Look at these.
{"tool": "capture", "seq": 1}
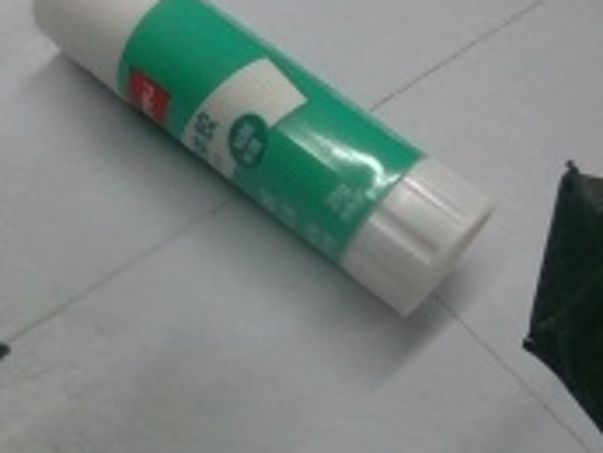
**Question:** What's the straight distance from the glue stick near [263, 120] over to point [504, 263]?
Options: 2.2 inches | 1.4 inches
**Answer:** 2.2 inches

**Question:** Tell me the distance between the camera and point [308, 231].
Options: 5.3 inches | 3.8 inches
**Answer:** 5.3 inches

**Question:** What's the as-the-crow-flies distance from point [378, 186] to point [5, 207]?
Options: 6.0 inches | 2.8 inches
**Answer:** 2.8 inches

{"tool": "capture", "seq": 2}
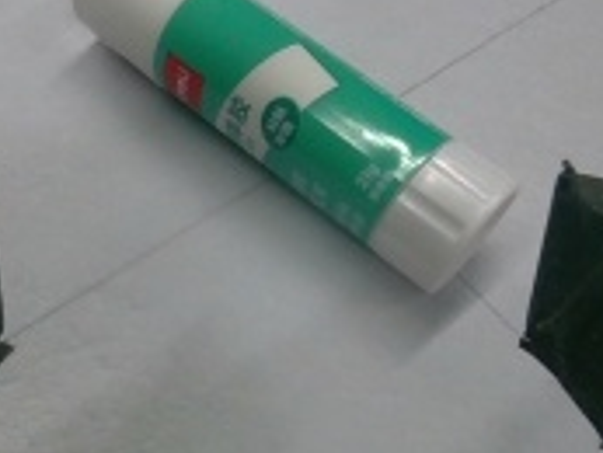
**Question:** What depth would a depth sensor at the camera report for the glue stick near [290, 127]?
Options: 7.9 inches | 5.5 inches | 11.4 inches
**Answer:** 5.5 inches

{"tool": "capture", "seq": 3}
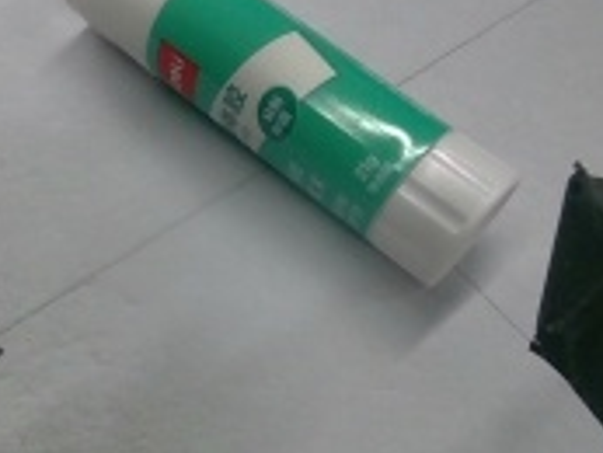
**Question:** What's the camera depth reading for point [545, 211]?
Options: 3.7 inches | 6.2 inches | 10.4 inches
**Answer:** 6.2 inches

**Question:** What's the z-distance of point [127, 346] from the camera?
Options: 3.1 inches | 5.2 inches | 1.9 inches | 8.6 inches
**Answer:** 5.2 inches

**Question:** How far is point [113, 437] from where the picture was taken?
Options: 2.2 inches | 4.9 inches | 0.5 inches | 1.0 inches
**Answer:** 4.9 inches

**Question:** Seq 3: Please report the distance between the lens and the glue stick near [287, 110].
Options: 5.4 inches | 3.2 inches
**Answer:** 5.4 inches

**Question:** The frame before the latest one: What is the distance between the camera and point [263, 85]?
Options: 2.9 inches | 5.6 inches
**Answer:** 5.6 inches

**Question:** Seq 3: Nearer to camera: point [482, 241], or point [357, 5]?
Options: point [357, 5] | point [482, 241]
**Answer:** point [482, 241]

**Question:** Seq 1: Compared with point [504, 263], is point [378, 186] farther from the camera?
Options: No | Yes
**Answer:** No

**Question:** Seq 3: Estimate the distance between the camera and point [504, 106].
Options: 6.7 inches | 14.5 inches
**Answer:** 6.7 inches

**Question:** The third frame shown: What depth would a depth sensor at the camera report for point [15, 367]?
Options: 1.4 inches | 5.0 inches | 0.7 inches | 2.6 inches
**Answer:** 5.0 inches

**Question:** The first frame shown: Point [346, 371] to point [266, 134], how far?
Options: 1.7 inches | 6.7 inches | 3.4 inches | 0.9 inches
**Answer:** 1.7 inches

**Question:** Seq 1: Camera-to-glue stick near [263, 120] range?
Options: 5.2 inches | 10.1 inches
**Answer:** 5.2 inches

